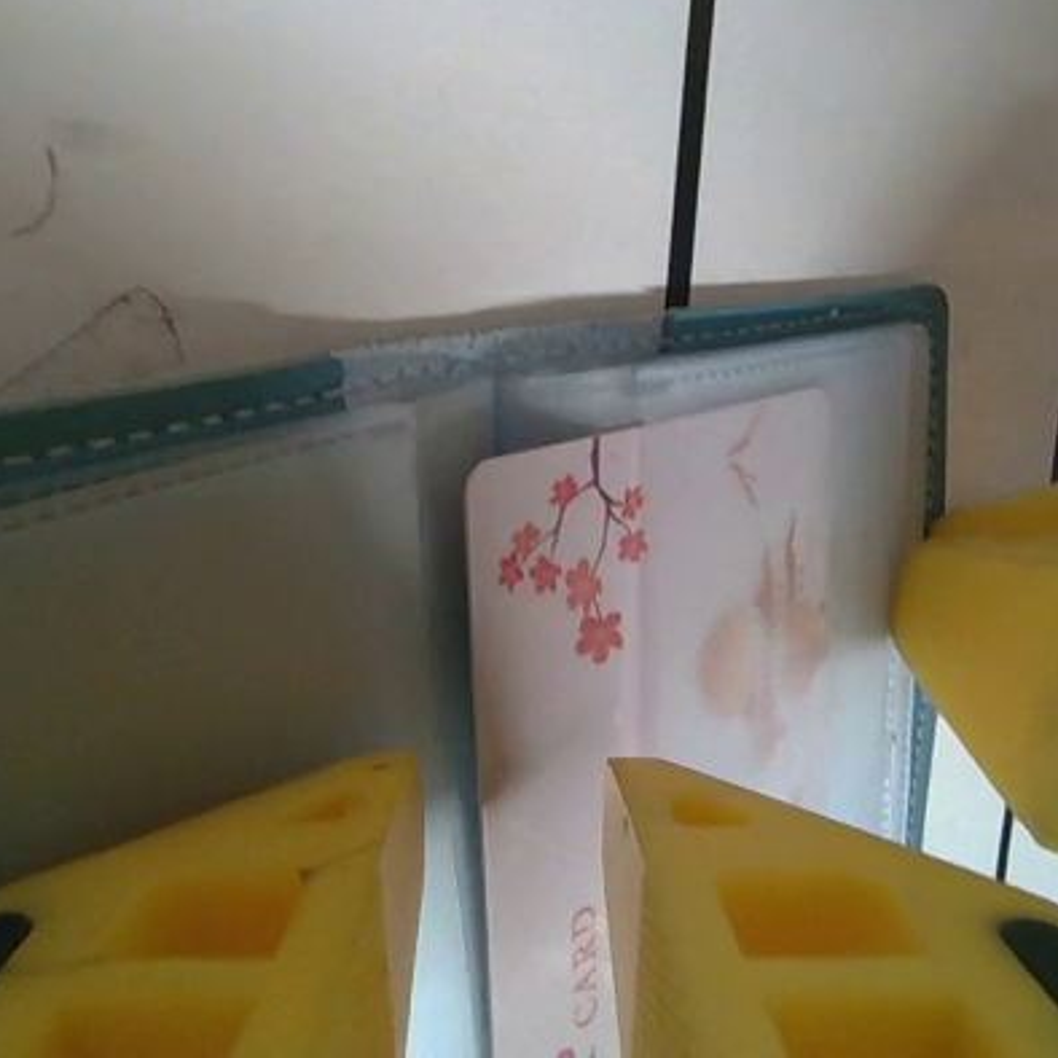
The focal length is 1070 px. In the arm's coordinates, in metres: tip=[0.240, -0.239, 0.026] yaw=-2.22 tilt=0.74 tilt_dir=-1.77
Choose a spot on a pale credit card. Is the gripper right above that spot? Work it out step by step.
Pale credit card: at (678, 551)
Spot straight below the gripper: (413, 744)
Offset right in the picture ≈ 0.034 m
Offset up in the picture ≈ 0.015 m
Picture right, in the arm's axes = (cos(yaw), sin(yaw)) = (cos(-2.22), sin(-2.22)) = (-0.605, -0.797)
Picture up, in the arm's axes = (-sin(yaw), cos(yaw)) = (0.797, -0.605)
Move = offset right * picture right + offset up * picture up = 0.034 * (-0.605, -0.797) + 0.015 * (0.797, -0.605) = (-0.009, -0.036) m
New position = tip + move = (0.240, -0.239) + (-0.009, -0.036) = (0.231, -0.275) m
Distance to move = sqrt((-0.009)^2 + (-0.036)^2) = 0.037 m
Lined up (within 0.02 m)? 0.037 >= 0.02, so no
